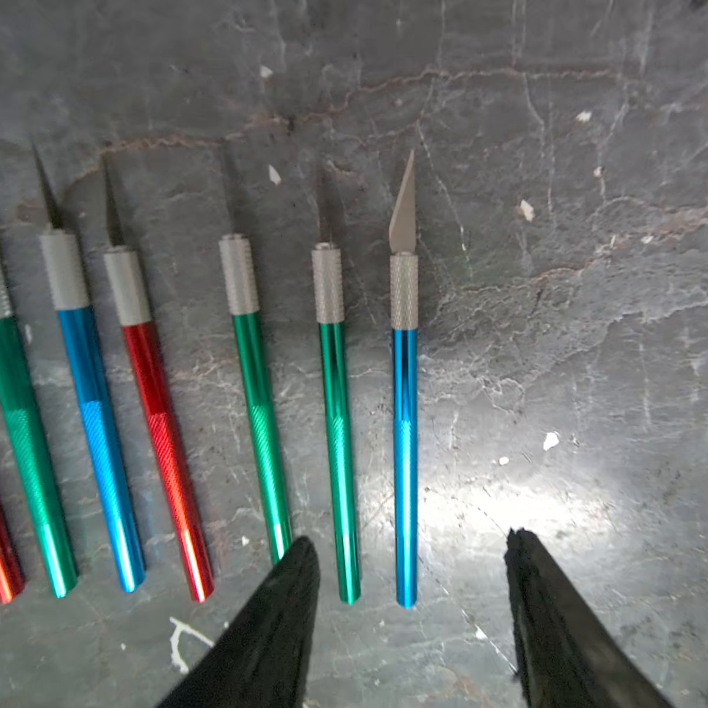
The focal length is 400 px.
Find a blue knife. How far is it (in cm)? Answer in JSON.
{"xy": [406, 428], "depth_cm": 12.4}
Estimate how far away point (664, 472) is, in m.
0.132
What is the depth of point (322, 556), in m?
0.143
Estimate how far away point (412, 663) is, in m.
0.154
